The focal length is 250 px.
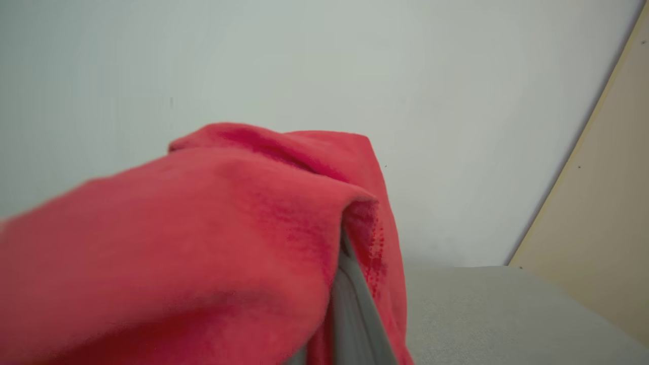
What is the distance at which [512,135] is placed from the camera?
70.9 cm

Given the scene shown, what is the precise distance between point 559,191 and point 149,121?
1.078 m

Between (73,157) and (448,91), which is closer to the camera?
(73,157)

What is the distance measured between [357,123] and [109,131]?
0.522 meters

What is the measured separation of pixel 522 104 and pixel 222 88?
2.579 feet

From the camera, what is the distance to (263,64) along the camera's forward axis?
504mm

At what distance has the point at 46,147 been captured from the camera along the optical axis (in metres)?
0.451

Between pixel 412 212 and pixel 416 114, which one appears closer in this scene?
pixel 416 114

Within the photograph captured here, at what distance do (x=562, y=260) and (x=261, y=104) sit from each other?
0.917 meters

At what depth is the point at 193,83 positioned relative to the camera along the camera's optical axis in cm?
48.4

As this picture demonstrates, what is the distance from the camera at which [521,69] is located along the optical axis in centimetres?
62.4

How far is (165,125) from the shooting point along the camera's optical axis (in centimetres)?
49.8

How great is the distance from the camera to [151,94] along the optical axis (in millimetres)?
471

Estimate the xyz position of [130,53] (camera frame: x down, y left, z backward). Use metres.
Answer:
(-0.274, 0.354, -0.437)

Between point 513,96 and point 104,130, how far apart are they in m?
0.981

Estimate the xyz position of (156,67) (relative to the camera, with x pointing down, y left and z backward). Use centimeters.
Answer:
(-25.8, 31.5, -45.7)

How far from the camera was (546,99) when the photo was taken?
2.235ft

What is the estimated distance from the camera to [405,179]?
26.80 inches

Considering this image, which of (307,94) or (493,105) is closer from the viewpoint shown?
(307,94)

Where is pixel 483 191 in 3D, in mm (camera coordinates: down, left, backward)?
(-34, -514, -775)

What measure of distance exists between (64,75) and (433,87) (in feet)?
2.518
